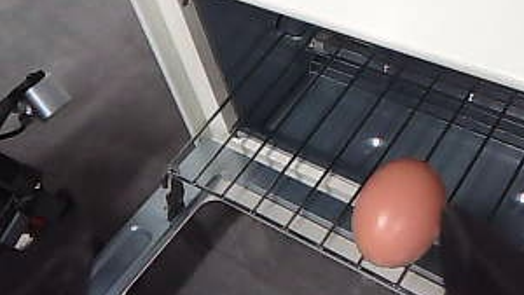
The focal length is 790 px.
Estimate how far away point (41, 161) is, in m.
0.625
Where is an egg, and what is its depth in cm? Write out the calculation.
Location: (395, 222)
Endpoints: (387, 265), (408, 159)
Size in pixels = √((408 − 387)² + (265 − 159)²) = 108 px
Physical size ≈ 5.5 cm
Distance = focal length × physical size ÷ size in pixels = 790 × 5.5 ÷ 108 = 40.2 cm
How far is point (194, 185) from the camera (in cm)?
55.4
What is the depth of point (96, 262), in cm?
53.9
